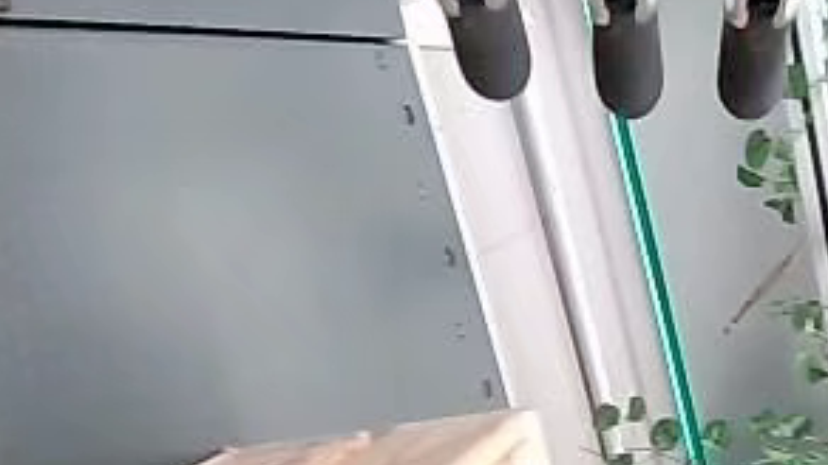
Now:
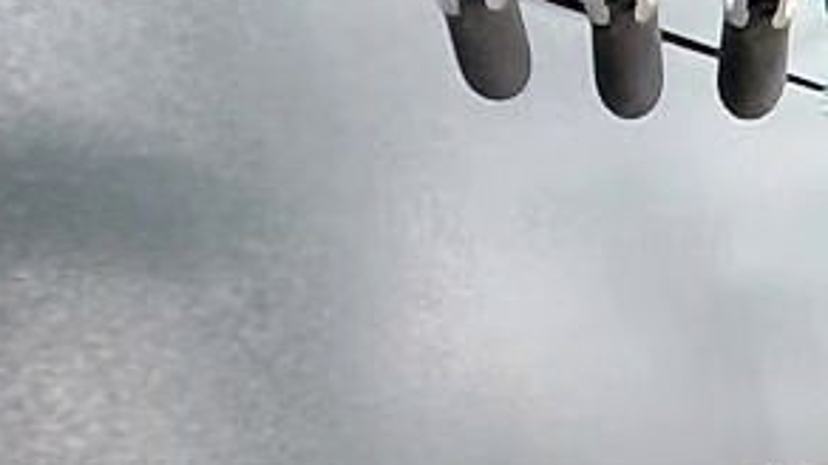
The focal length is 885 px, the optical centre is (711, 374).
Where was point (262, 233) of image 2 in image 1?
out of view
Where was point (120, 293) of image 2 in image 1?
out of view
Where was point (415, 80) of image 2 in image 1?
out of view
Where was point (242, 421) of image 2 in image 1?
out of view
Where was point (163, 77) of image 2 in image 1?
out of view
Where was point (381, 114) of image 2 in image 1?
out of view
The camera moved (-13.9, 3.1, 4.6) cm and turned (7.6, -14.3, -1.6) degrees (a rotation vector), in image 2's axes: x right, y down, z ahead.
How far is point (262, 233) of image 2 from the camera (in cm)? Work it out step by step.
In image 1: out of view, so can't triangulate
Depth ≈ 19.2 cm
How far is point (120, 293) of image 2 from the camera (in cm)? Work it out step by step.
In image 1: out of view, so can't triangulate
Depth ≈ 16.3 cm
